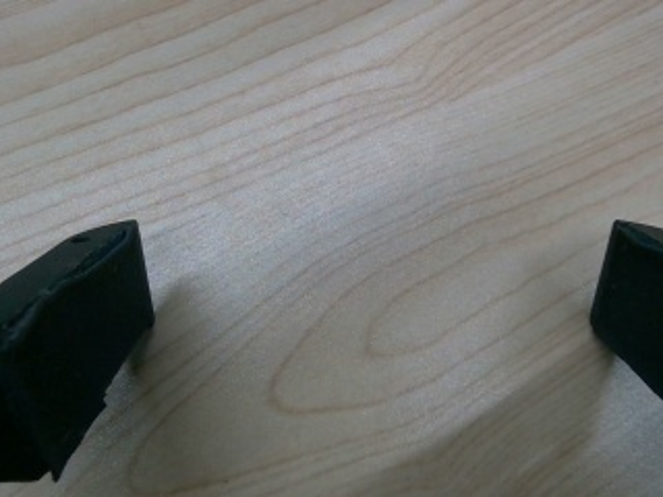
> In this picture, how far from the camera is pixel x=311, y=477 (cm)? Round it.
Pixel x=311, y=477 appears at a camera distance of 9 centimetres.
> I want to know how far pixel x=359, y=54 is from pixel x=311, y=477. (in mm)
The vector from pixel x=359, y=54 to pixel x=311, y=477 has a length of 106 millimetres.
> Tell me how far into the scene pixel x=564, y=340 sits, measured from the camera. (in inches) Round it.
Seen from the camera, pixel x=564, y=340 lies at a depth of 4 inches.
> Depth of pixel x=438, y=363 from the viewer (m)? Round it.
In this image, the depth of pixel x=438, y=363 is roughly 0.09 metres.
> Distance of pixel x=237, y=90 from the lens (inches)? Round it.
Pixel x=237, y=90 appears at a camera distance of 5 inches.
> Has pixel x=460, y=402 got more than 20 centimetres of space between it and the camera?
No.
